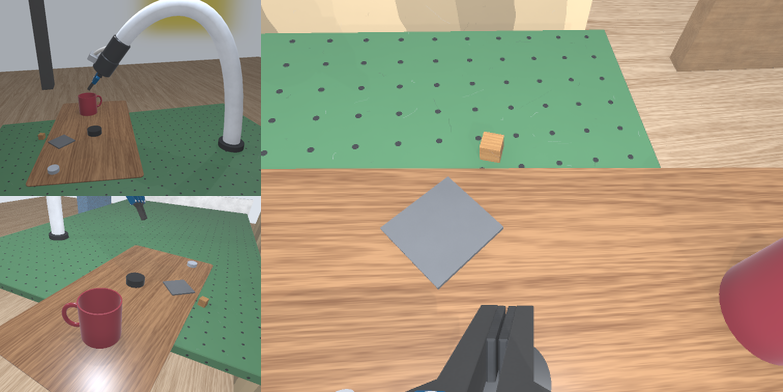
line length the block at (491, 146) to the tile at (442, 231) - 10 centimeters
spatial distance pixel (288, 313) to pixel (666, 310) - 30 centimeters
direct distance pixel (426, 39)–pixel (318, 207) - 25 centimeters
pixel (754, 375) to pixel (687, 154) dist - 103 centimeters
